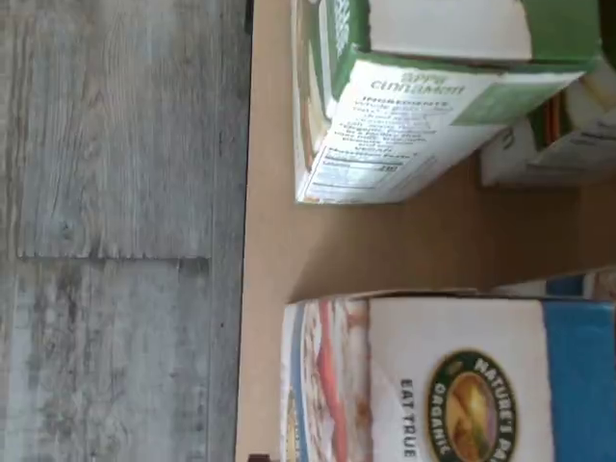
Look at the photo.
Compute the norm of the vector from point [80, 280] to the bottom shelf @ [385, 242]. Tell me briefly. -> About 216 mm apart.
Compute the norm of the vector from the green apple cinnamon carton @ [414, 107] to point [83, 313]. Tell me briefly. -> About 311 mm apart.
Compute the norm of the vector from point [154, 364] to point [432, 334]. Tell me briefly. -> About 308 mm apart.
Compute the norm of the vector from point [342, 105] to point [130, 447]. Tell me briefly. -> About 312 mm apart.
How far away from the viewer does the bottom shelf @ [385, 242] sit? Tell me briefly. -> I'd say 342 mm.
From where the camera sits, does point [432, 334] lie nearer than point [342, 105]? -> yes
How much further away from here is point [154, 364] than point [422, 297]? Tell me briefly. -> It's 265 mm deeper.
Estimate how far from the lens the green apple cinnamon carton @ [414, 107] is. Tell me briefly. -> Somewhere near 173 mm.
